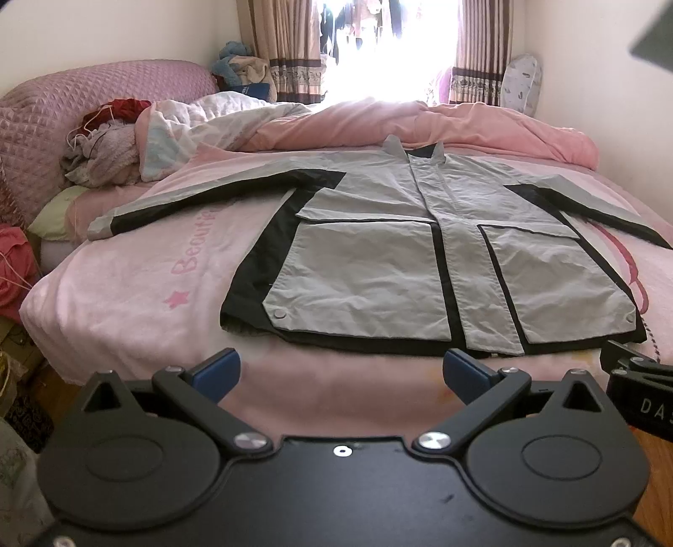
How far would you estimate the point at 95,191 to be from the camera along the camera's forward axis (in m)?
0.751

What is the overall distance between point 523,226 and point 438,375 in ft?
1.082

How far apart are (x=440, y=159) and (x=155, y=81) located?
5.430 ft

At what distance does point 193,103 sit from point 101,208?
3.341 feet

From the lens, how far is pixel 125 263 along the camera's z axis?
37.3cm

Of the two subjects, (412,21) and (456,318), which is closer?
(456,318)

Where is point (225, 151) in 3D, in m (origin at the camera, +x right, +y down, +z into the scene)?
(-0.364, -0.382, 0.875)

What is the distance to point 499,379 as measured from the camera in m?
0.089

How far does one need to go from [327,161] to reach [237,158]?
31.8 cm

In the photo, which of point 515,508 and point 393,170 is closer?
point 515,508

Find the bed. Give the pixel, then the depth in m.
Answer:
(125,303), 0.301 m

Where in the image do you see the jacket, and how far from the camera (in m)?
(378, 269), 0.340 m

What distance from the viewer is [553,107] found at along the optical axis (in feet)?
5.767

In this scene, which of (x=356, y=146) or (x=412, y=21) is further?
(x=412, y=21)

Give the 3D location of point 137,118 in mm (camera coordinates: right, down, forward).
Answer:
(-813, -614, 921)

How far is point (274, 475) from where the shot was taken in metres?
0.049

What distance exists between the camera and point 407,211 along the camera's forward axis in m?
0.469

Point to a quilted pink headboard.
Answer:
(84, 101)

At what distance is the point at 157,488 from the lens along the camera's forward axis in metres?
0.039

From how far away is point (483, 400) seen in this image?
0.074 meters
